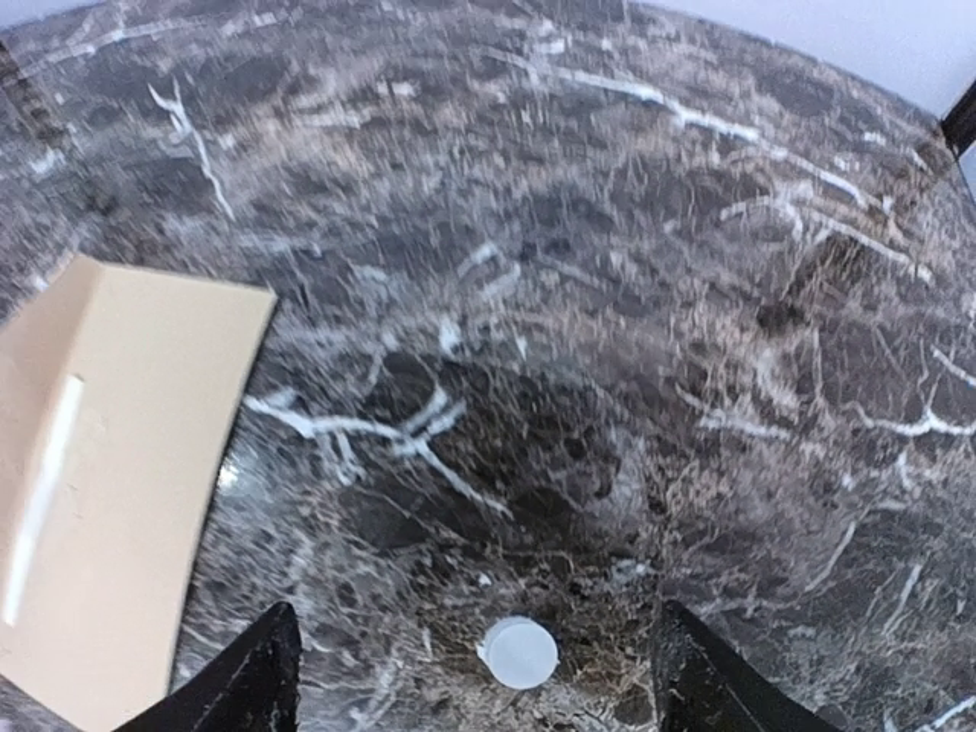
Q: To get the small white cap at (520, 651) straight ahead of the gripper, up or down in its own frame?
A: down
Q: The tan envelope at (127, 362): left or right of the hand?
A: left
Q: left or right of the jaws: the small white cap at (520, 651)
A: right
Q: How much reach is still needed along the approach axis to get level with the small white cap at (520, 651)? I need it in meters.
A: 0.04
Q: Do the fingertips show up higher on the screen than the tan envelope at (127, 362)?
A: No
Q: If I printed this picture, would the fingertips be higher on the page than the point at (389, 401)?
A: No
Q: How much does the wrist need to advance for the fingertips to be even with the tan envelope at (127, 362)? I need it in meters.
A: 0.13
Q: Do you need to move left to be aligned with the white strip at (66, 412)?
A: Yes
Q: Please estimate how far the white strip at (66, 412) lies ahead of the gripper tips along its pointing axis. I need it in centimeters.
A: 11
